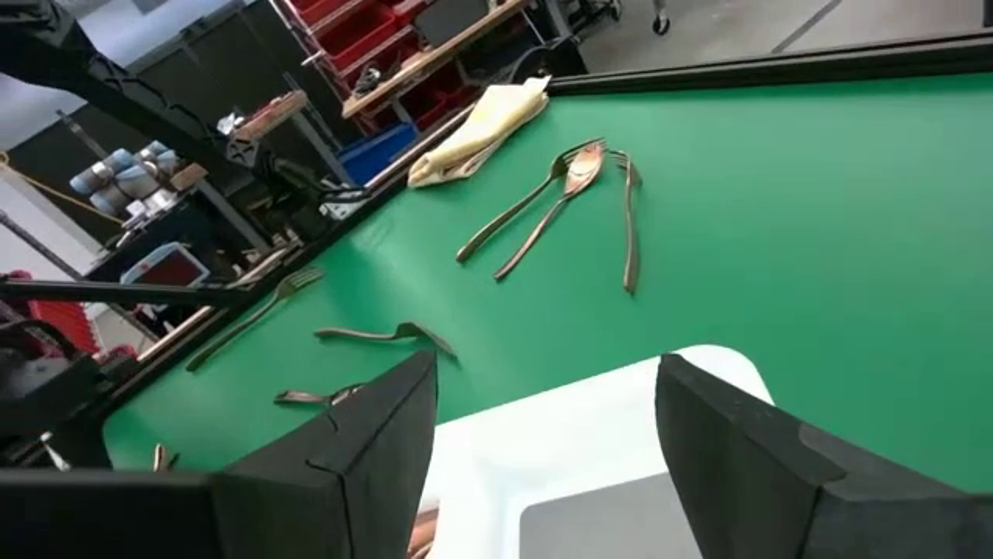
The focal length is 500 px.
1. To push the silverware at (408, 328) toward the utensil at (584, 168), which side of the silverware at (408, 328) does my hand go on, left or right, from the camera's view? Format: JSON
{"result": "left"}
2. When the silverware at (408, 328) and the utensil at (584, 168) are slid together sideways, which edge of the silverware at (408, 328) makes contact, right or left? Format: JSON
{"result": "right"}
